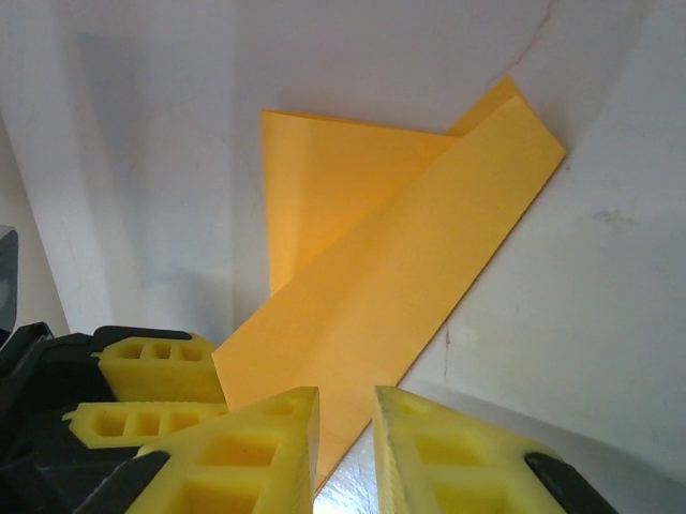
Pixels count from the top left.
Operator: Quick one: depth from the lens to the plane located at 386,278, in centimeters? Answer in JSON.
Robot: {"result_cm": 10.4}
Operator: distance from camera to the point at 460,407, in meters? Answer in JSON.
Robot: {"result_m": 0.104}
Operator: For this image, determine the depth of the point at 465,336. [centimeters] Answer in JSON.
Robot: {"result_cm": 9.7}
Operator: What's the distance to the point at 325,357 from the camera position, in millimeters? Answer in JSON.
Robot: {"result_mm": 120}
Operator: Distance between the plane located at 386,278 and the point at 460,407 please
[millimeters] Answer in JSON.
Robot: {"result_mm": 37}
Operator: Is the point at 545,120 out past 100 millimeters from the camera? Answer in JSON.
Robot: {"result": false}
